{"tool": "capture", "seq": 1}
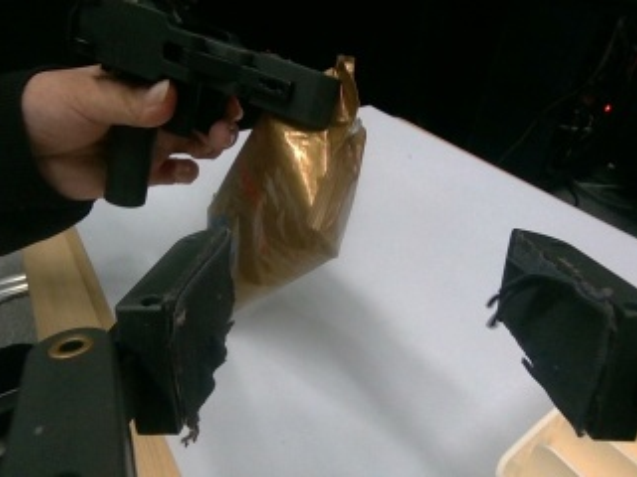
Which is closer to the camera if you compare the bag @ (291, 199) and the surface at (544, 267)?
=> the surface at (544, 267)
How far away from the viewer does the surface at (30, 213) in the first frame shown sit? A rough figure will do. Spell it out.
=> two hundred sixty-three millimetres
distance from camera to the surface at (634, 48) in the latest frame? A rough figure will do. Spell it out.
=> one thousand six hundred thirty-one millimetres
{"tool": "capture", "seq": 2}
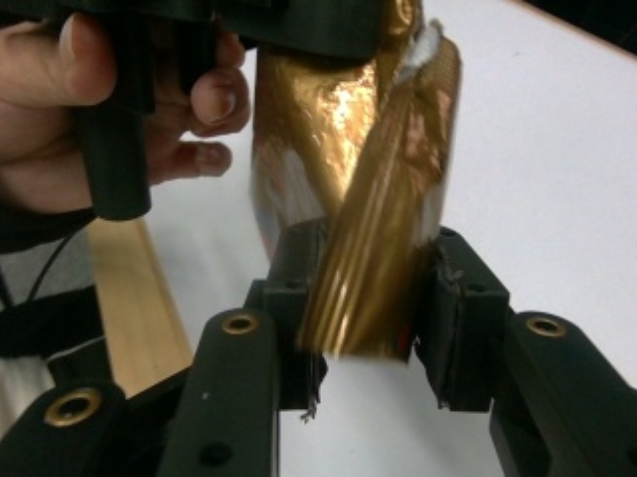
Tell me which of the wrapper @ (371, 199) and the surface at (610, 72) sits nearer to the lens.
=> the wrapper @ (371, 199)
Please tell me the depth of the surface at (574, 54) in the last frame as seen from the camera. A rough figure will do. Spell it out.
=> four hundred fifty-two millimetres
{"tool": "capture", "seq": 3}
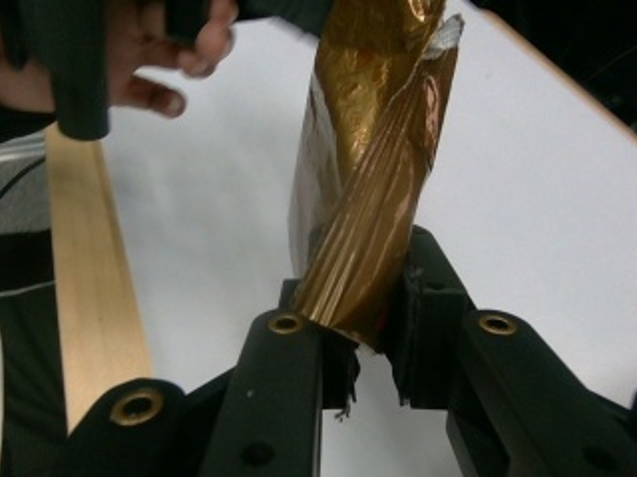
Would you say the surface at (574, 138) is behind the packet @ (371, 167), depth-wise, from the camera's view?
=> yep
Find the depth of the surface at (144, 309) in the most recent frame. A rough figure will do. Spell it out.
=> two hundred ninety-six millimetres
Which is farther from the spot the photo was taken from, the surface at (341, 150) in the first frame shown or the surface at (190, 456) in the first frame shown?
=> the surface at (190, 456) in the first frame shown
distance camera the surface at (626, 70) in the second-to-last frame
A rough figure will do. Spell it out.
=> four hundred twenty-six millimetres
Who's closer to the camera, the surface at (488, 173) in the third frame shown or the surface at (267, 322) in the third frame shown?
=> the surface at (267, 322) in the third frame shown
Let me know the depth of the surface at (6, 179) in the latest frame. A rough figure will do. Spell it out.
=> one thousand one hundred twenty-nine millimetres
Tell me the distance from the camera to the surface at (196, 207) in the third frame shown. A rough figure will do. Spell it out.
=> three hundred fifty-one millimetres
